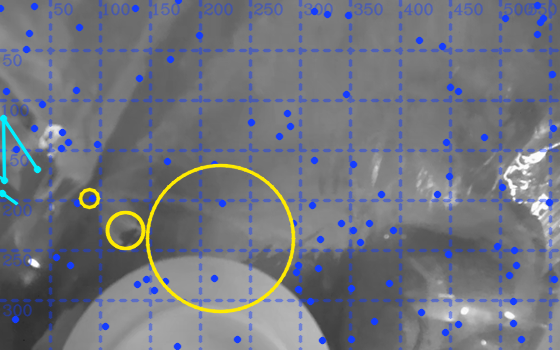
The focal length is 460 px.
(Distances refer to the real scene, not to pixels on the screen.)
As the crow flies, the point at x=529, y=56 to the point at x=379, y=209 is 2.5 inches.
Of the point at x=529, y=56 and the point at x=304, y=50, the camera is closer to the point at x=304, y=50.
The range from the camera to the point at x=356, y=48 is 4.3 inches.
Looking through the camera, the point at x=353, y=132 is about 4.5 inches away.
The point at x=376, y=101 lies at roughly 4.6 inches from the camera.
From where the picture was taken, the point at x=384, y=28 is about 4.5 inches away.
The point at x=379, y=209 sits 4.9 inches from the camera.
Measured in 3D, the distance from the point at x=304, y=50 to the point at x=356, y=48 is 0.6 inches.
